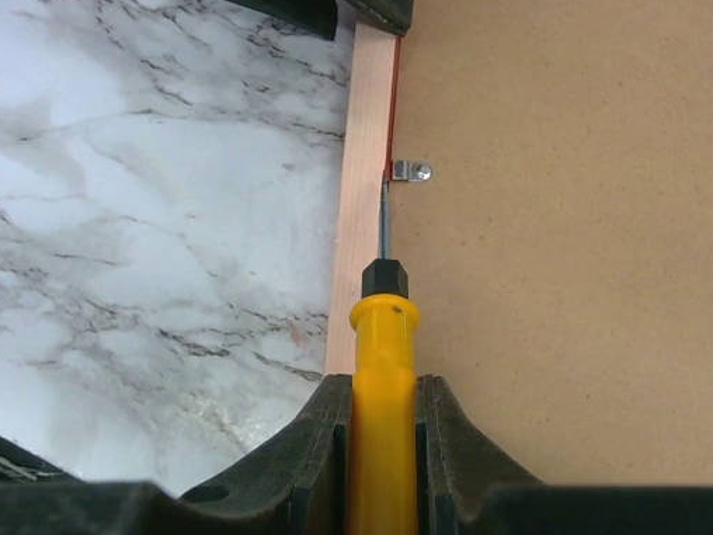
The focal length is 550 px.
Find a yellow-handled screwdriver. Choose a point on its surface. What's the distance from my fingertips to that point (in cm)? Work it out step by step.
Where the fingertips would meet: at (389, 392), depth ≈ 14.9 cm
Yellow-handled screwdriver: at (382, 504), depth ≈ 10.7 cm
Ahead = object depth − fingertip depth = 10.7 − 14.9 = -4.2 cm
Right of the fingertips ≈ 0.0 cm
Down from the fingertips ≈ 1.7 cm
Straight-line distance = √(ahead² + right² + down²) = √((-4.2)² + 0.0² + 1.7²) = 4.5 cm
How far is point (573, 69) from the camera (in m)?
0.213
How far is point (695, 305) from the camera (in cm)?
20.3
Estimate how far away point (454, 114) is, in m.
0.214
